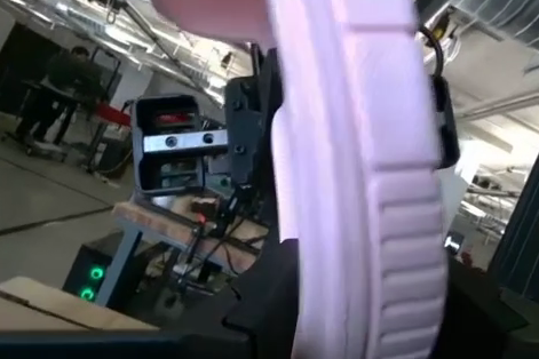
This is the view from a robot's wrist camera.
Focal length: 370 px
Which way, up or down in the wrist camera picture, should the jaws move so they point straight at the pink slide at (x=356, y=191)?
Up, in its own frame.
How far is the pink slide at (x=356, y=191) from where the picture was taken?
About 6.9 cm.
